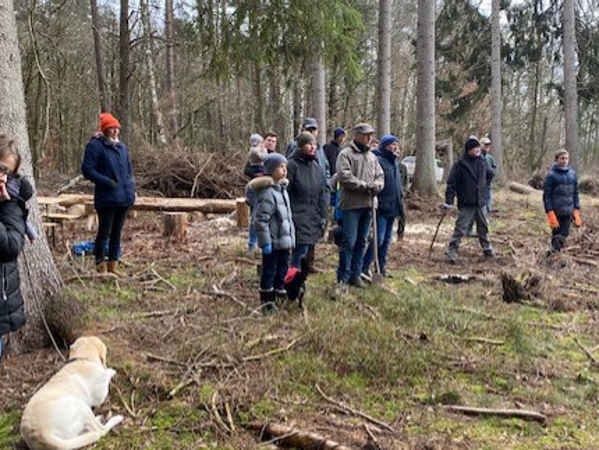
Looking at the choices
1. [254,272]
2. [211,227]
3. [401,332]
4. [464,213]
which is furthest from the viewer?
[211,227]

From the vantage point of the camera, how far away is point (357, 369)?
4540 millimetres

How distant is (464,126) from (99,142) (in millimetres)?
21797

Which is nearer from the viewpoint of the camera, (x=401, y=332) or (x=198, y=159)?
(x=401, y=332)

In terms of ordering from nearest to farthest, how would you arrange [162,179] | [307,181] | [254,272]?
1. [307,181]
2. [254,272]
3. [162,179]

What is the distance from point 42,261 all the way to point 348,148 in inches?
141

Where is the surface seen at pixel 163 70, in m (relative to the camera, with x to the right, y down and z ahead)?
(-5.81, -6.67, 26.23)

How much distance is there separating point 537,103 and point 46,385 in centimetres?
2897

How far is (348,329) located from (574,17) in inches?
715

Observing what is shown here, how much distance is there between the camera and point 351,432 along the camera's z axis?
368 cm

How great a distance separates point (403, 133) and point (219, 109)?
33.3 ft

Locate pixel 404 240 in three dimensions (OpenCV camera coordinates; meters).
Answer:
(1.90, 0.28, 10.55)

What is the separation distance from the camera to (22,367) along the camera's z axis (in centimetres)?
439

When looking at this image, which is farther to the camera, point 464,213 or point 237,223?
point 237,223

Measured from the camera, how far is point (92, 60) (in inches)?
1034

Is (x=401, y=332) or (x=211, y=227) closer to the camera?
(x=401, y=332)

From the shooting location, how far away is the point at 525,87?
1247 inches

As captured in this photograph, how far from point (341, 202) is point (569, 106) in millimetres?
14327

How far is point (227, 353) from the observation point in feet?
15.3

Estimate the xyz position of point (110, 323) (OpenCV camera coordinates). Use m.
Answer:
(-1.56, 0.82, 5.08)

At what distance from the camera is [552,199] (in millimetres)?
8942

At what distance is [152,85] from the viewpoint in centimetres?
2246

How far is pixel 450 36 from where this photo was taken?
78.0 ft
